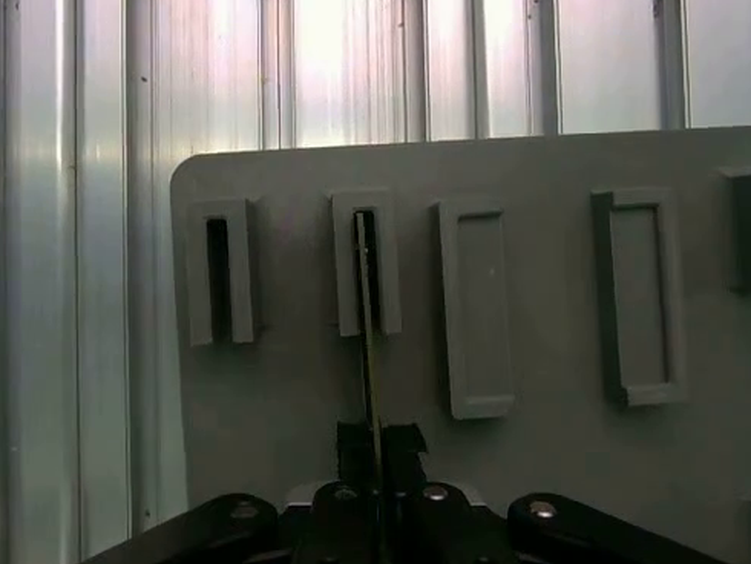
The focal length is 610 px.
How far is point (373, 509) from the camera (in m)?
0.109
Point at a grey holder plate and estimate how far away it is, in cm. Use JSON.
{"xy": [573, 351], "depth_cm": 17.1}
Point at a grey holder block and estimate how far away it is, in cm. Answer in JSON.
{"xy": [635, 222], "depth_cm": 16.6}
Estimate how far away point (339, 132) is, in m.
0.180
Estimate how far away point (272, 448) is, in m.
0.169
